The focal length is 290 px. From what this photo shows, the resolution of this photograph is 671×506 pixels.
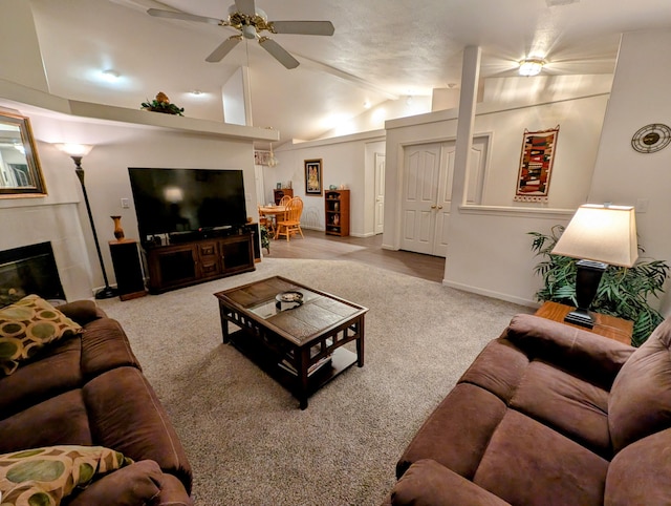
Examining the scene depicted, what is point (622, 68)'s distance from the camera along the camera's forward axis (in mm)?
2395

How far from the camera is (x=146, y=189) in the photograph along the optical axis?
3.34 metres

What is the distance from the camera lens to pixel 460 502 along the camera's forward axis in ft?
2.31

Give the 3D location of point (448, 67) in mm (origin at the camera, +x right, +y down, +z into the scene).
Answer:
(1511, -2480, 3850)

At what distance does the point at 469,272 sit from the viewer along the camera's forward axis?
3555 mm

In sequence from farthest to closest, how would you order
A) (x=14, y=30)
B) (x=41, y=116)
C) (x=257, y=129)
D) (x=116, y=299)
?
1. (x=257, y=129)
2. (x=116, y=299)
3. (x=41, y=116)
4. (x=14, y=30)

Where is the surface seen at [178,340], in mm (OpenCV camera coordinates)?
(-1369, 764, 2508)

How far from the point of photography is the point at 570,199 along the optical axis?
3.71 metres

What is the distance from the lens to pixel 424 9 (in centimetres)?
250

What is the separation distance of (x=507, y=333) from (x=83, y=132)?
4507 millimetres

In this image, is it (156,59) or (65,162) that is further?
(156,59)

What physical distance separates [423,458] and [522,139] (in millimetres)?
4337

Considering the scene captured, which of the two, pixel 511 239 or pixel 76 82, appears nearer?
pixel 511 239

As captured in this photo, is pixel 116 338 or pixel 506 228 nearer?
pixel 116 338

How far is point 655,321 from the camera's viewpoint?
7.12 ft

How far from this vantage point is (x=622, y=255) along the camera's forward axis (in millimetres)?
1532

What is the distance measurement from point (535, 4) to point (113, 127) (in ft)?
14.4

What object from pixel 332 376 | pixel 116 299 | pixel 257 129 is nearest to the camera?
pixel 332 376

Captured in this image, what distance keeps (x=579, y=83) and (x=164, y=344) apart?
5320 mm

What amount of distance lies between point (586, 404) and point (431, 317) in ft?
5.63

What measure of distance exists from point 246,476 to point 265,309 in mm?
972

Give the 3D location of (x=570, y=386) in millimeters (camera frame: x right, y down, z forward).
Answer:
(1035, 588, 1263)

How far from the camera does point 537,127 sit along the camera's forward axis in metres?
3.78
